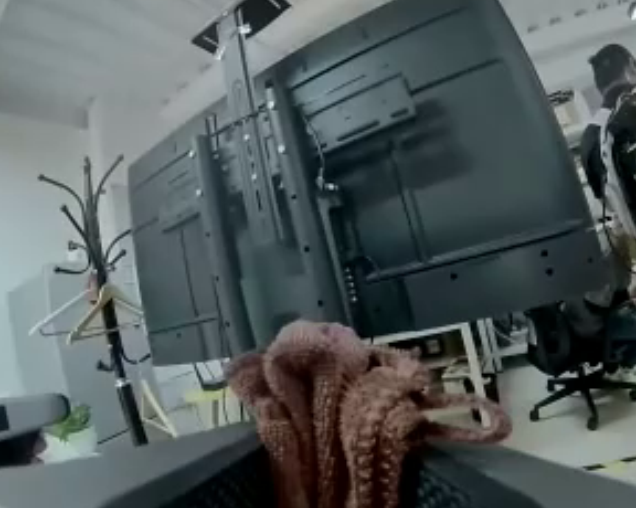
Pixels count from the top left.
Prompt: How long would a straight line from the bunched brown cloth @ 338,440 to point 126,18 be? Reply in plain English.
Response: approx 2.42 m

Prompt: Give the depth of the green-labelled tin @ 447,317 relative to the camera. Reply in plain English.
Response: I can't find the green-labelled tin in this picture.

